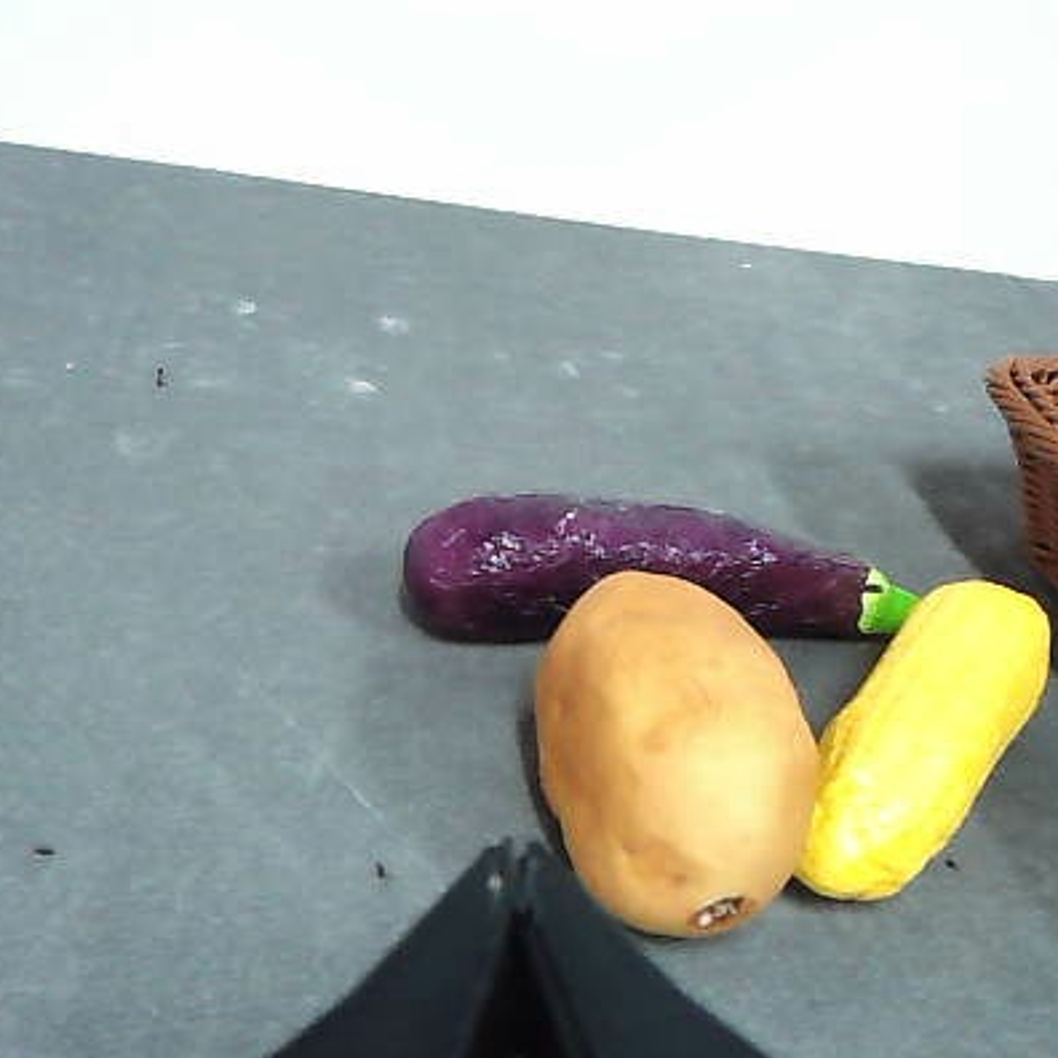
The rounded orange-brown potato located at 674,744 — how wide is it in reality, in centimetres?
I'd estimate 6.0 centimetres.

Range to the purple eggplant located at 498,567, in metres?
0.333 metres from the camera.

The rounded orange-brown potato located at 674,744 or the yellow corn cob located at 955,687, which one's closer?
That's the rounded orange-brown potato.

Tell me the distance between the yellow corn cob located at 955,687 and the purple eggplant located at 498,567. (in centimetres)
Somewhere around 12.3 centimetres.

